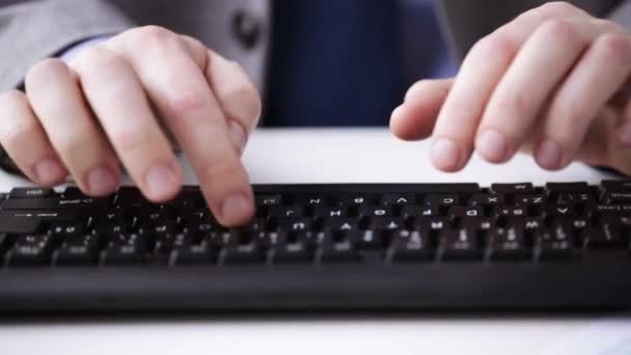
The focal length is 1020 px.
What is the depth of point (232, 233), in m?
0.381
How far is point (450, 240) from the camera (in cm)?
36.8
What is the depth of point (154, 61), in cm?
43.4
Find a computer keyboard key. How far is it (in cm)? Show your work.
Pixel: (30, 250)
Edge pixels: (6, 257), (51, 244)
Apparent size = sqrt((51 - 6)^2 + (257 - 244)^2) = 47 px
True size: about 1.7 cm
Depth = focal length * true size / apparent size = 1020 * 1.7 / 47 = 36.9 cm
